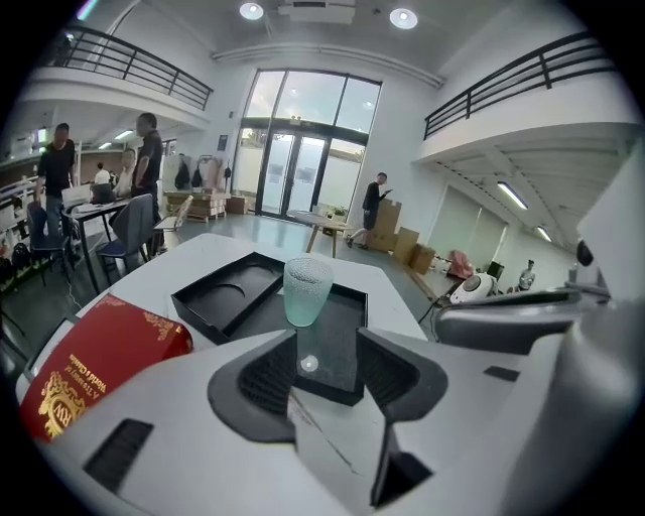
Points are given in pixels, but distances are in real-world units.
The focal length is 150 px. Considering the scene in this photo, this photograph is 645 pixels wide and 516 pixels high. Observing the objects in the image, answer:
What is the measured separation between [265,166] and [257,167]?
230 millimetres

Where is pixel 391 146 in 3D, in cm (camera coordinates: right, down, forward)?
(162.1, -268.6, 302.0)

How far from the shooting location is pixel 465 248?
3.834 metres

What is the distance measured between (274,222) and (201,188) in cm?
186.5

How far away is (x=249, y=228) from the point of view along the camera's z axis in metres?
2.858

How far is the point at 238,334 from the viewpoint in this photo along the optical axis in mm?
194

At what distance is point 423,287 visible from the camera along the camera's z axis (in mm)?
2646

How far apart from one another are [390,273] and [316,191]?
266.3 centimetres

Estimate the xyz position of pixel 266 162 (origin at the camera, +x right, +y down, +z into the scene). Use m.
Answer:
(-1.501, -2.480, 3.454)

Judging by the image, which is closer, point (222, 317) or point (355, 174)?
point (222, 317)

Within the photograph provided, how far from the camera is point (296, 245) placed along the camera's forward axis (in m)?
2.628

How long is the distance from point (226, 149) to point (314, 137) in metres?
2.315

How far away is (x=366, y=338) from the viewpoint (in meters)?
0.080

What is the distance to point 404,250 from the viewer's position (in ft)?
12.280

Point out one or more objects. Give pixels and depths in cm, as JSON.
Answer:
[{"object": "glazed doors", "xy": [302, 171], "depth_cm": 359.1}]

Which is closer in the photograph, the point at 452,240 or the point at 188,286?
the point at 188,286

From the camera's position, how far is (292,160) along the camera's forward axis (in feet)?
11.410

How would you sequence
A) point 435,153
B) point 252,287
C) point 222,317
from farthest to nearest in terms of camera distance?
point 435,153 → point 252,287 → point 222,317
